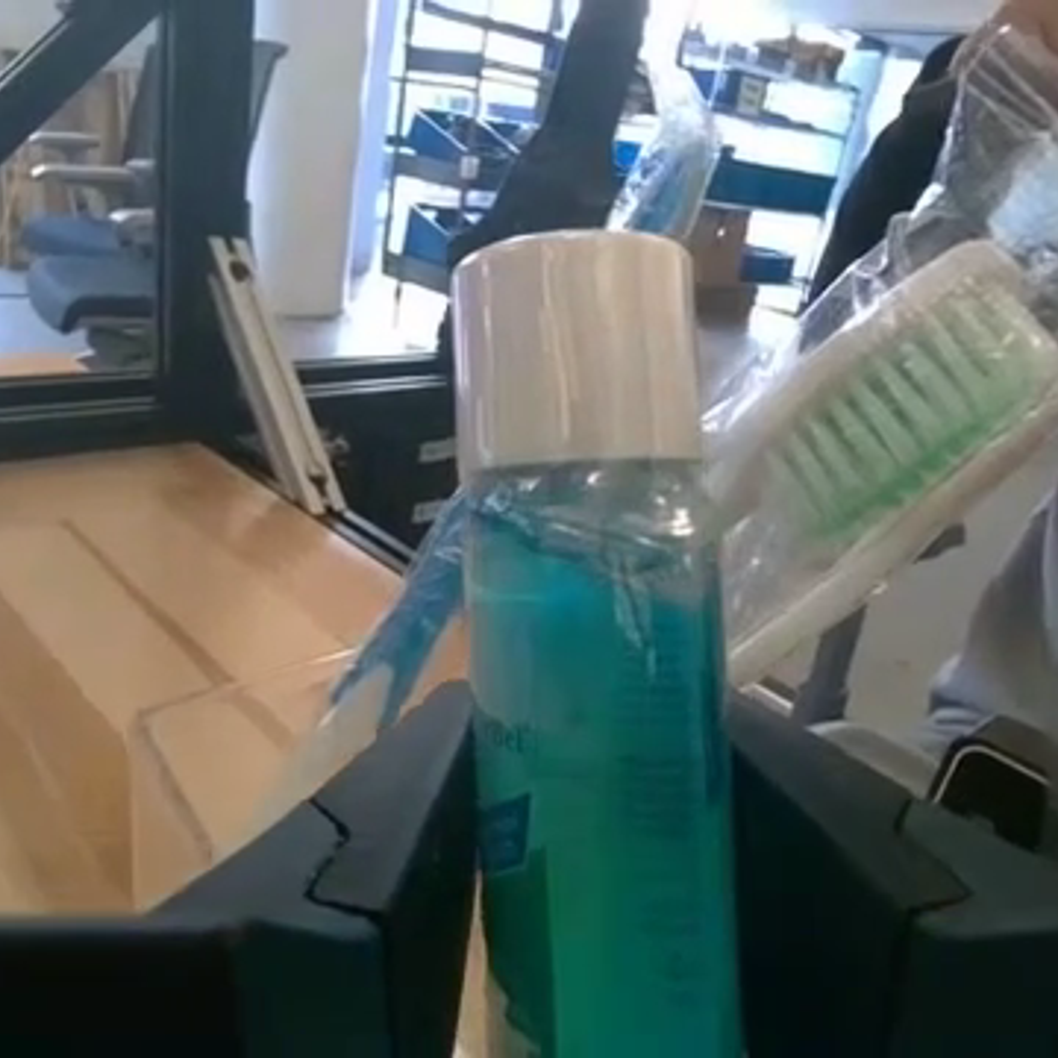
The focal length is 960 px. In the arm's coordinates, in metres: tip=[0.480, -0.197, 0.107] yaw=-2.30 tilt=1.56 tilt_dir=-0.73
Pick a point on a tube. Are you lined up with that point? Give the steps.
Tube: at (589, 677)
Going straight down, the gripper lands at: (587, 703)
Gap right in the picture ≈ -0.005 m
Gap up in the picture ≈ -0.023 m (as if seen from straight overhead; perspective puts the point's pixel above the landing spot)
Picture right, in the arm's axes = (cos(yaw), sin(yaw)) = (cos(-2.30), sin(-2.30)) = (-0.666, -0.746)
Picture up, in the arm's axes = (-sin(yaw), cos(yaw)) = (0.746, -0.666)
Move = gap right × picture right + gap up × picture up = -0.005 × (-0.666, -0.746) + (-0.023) × (0.746, -0.666) = (-0.014, 0.019) m
Goal = tip + move = (0.480, -0.197) + (-0.014, 0.019) = (0.466, -0.178) m
Distance to move = √((-0.014)² + 0.019²) = 0.024 m
Lined up (within 0.02 m)? 0.024 ≥ 0.02, so no
